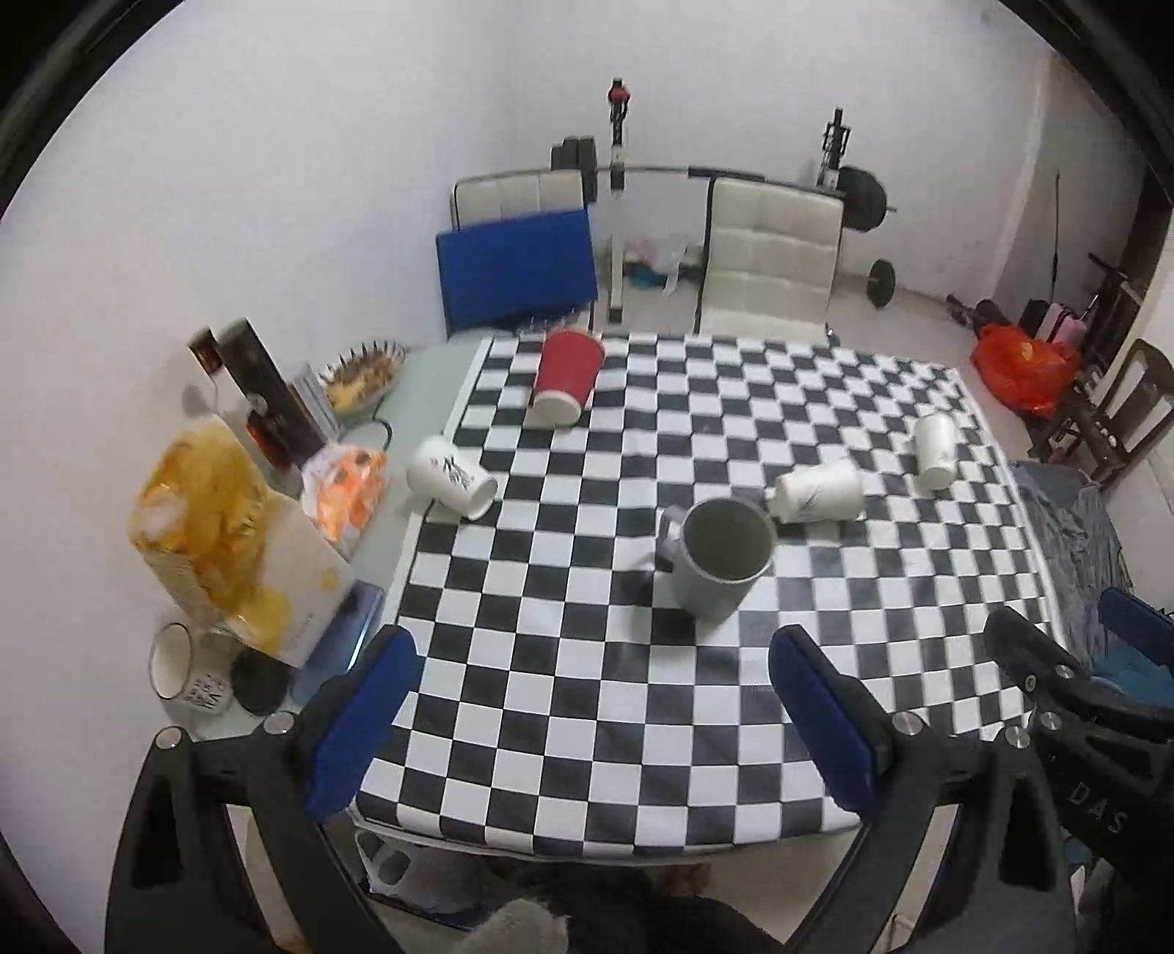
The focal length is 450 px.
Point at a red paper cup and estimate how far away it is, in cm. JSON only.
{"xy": [566, 376], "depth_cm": 55.5}
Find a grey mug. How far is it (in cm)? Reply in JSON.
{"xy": [720, 562], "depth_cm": 42.2}
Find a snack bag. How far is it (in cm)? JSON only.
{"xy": [213, 544], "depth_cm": 27.8}
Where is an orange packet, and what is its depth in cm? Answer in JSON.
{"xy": [345, 485], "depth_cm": 49.2}
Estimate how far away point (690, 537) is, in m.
0.399
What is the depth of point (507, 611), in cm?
44.9
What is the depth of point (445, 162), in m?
1.021
